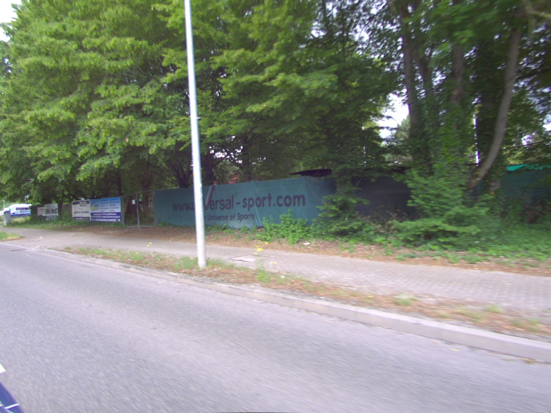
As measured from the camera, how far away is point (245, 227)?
13.6 metres

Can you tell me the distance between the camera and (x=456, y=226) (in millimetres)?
8084

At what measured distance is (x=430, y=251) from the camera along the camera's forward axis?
8.17m

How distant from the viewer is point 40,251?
12.5 m

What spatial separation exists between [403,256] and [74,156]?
1187 centimetres

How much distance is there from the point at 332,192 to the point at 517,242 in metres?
5.34

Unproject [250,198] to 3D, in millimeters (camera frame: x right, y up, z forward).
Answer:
(-997, 315, 13559)

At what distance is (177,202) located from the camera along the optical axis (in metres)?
16.9

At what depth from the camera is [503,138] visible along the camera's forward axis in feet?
34.6

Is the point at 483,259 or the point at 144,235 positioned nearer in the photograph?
the point at 483,259

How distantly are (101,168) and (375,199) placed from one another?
9664 mm

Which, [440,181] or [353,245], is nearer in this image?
[440,181]

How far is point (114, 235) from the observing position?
58.0 feet

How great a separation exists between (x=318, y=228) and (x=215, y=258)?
138 inches

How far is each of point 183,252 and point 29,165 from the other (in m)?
16.4

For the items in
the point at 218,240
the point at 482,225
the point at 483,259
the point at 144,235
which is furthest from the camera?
the point at 144,235

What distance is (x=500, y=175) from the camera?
34.8 feet

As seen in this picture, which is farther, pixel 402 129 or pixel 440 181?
pixel 402 129

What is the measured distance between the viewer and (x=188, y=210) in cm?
1609

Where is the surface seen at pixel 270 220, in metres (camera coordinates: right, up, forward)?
(-0.19, -0.49, 12.23)

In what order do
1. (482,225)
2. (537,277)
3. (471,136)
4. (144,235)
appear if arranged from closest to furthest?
(537,277) → (482,225) → (471,136) → (144,235)

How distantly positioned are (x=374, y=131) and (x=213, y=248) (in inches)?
246

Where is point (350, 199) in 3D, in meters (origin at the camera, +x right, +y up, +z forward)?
(2.13, 0.20, 9.96)
